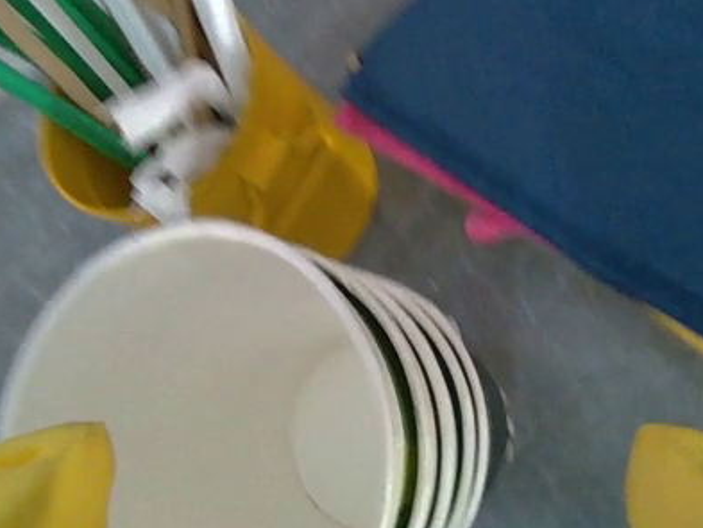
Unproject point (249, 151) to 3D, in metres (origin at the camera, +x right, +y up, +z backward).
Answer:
(-0.034, 0.038, -0.236)

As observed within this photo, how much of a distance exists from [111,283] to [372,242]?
7.12 inches

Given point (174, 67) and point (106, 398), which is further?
point (174, 67)

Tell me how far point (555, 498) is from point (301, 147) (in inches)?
6.49

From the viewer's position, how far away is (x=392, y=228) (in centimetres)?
32.5

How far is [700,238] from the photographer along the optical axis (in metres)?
0.205

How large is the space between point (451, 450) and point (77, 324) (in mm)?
88

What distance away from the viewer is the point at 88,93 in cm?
26.1

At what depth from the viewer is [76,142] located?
27.5 cm

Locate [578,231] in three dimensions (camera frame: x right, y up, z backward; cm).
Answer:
(7.3, 1.1, -22.3)

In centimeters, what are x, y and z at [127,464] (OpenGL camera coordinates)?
(-5.3, -4.7, -17.3)

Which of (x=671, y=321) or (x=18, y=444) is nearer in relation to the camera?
(x=18, y=444)

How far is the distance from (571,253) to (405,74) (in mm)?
86

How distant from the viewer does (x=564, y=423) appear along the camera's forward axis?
0.915 feet

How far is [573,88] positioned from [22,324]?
0.326 meters

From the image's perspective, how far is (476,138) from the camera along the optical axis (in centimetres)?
23.8

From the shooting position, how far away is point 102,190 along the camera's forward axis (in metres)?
0.274

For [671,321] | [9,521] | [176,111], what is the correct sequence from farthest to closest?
1. [671,321]
2. [176,111]
3. [9,521]

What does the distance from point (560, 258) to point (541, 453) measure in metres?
0.078

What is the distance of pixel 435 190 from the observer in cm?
32.1

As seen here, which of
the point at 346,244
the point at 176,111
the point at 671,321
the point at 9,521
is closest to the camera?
the point at 9,521

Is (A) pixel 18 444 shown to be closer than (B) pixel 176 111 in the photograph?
Yes

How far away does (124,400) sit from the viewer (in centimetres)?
17.4
